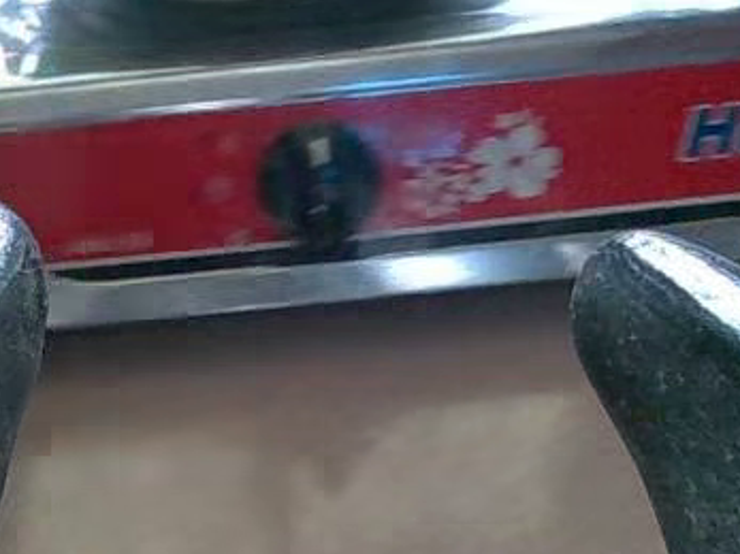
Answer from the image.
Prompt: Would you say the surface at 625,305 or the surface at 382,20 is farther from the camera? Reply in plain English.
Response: Between the surface at 625,305 and the surface at 382,20, the more distant from the lens is the surface at 382,20.

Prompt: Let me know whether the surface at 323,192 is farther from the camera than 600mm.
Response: No.

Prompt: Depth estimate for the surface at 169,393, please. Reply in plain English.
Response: In this image, the depth of the surface at 169,393 is roughly 302mm.

